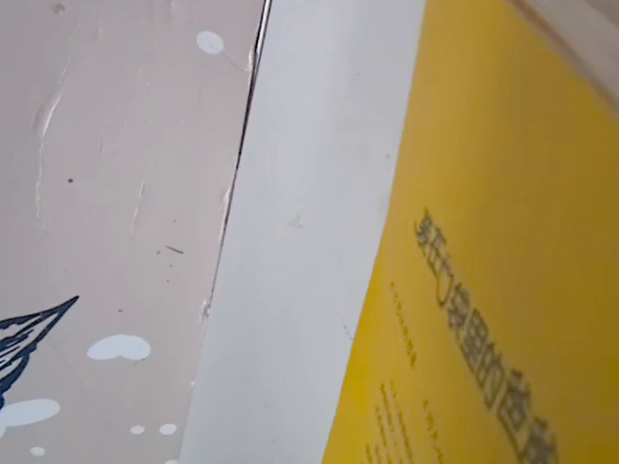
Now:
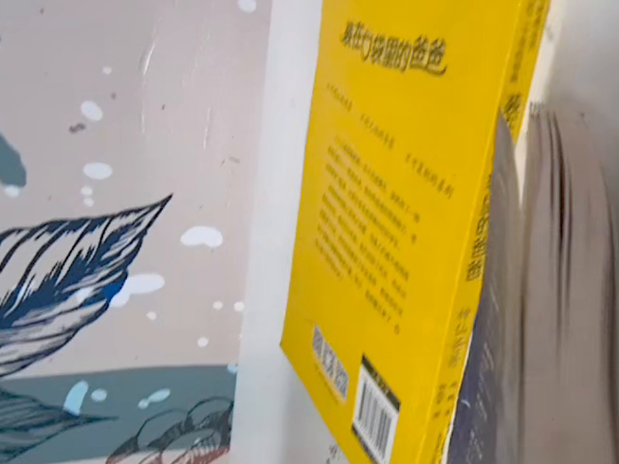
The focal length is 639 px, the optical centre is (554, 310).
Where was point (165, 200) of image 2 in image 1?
[67, 303]
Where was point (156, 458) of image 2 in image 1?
out of view
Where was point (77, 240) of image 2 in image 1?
out of view
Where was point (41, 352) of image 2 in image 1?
out of view
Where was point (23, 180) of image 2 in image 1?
out of view
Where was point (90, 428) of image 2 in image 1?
out of view
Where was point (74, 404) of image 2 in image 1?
out of view
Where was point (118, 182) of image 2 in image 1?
out of view
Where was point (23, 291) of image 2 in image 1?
out of view
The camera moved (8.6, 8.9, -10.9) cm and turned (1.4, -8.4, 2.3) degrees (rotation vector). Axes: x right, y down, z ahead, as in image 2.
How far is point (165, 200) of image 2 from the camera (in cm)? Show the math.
Same point in image 1: (67, 303)
Lens distortion: small, but non-square pixels can throw off triangulation
Depth by eye ~ 46.1 cm
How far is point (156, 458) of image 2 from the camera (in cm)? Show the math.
Same point in image 1: out of view, so can't triangulate
Depth by eye ~ 56.6 cm
